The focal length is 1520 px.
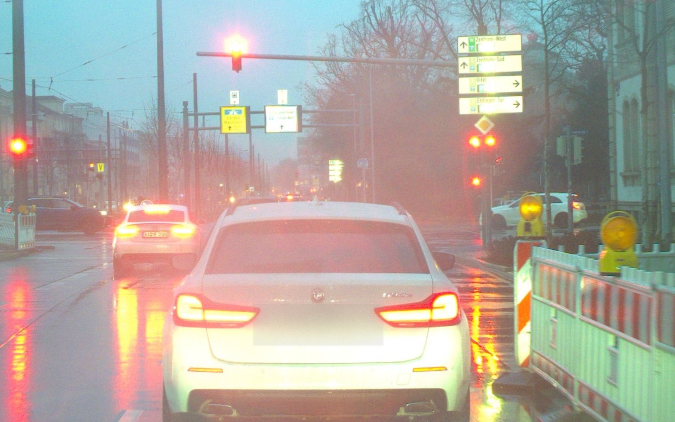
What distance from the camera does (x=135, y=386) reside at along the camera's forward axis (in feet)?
26.1

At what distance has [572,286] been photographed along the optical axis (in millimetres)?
10719

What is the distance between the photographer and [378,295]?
8.03 metres

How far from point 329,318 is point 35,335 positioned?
155 cm

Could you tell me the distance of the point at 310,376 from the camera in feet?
26.2

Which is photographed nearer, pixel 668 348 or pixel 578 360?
pixel 668 348

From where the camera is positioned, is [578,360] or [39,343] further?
[578,360]

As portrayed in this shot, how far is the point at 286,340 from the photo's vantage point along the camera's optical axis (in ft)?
26.2

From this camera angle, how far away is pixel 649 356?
8.20 m

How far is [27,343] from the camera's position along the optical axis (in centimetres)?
780

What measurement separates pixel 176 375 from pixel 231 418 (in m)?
0.37

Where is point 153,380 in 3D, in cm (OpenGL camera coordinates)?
(-95, -87, -789)

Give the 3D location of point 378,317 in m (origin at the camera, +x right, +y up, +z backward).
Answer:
(0.21, -0.55, -8.01)

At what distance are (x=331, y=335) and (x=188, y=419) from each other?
865 millimetres

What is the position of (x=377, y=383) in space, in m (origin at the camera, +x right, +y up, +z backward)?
(0.21, -0.90, -7.98)

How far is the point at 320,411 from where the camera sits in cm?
796

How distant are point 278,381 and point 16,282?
4.75 feet

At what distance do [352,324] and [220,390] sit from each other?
78cm

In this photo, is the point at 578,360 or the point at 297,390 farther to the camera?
the point at 578,360

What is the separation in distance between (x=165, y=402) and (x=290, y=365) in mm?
681

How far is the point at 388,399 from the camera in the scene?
7979 millimetres
